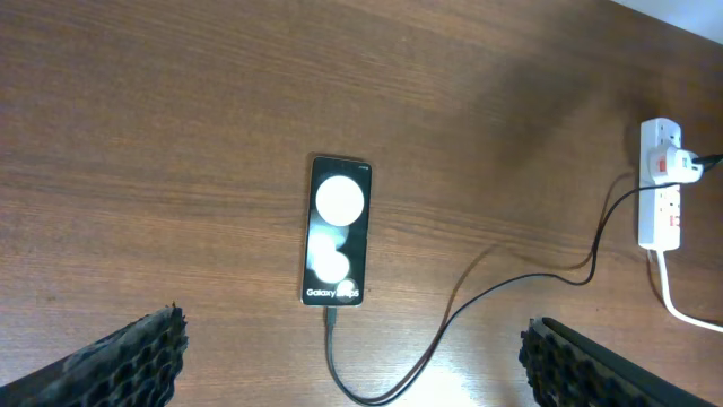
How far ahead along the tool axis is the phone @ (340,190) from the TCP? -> Roughly 0.313 m
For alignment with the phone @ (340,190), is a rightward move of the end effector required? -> No
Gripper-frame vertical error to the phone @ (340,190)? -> Down by 0.099 m
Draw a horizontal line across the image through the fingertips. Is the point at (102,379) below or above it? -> Below
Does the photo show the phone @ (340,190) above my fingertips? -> Yes
